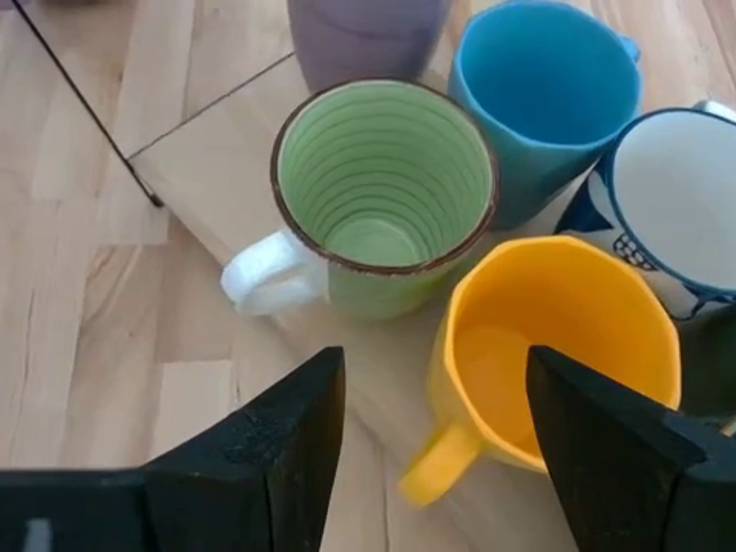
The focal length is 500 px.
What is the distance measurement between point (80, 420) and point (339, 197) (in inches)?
7.91

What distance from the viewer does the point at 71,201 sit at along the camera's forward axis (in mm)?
345

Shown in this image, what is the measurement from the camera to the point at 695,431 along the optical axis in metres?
0.065

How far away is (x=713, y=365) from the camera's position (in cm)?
23.0

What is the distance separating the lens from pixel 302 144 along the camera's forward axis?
0.664 feet

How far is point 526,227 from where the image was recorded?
309 mm

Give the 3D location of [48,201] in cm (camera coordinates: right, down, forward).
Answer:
(-21.4, -5.0, 34.4)

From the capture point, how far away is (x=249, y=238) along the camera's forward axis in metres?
0.296

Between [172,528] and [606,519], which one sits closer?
[172,528]

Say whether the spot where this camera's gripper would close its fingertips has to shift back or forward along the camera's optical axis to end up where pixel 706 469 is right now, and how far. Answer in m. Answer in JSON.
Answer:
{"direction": "back", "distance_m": 0.053}

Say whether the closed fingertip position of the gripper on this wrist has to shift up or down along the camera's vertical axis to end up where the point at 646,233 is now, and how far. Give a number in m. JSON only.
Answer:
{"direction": "up", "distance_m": 0.036}

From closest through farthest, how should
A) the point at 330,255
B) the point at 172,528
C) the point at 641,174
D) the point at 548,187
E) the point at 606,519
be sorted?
the point at 172,528 < the point at 606,519 < the point at 330,255 < the point at 641,174 < the point at 548,187

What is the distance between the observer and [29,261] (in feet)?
1.077

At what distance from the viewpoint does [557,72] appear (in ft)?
0.845

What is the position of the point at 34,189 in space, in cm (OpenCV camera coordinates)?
(-22.4, -5.8, 34.7)

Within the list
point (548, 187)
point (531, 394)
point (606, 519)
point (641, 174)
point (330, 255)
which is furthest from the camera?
point (548, 187)

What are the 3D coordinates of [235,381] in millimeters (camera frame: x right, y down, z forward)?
(-80, 64, 307)

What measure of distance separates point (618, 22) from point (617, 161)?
0.326 metres

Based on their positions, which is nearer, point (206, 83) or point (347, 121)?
point (347, 121)

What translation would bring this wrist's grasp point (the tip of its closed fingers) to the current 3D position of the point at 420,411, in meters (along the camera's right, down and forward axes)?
(0.013, 0.055, 0.162)

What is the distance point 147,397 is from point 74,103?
22.7 centimetres

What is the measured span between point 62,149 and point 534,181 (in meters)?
0.321

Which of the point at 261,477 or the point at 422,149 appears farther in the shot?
the point at 422,149

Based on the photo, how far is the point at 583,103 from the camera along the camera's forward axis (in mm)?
252

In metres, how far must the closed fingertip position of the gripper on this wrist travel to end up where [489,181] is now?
0.104

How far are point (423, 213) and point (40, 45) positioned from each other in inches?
13.41

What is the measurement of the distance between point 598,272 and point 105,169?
0.327 meters
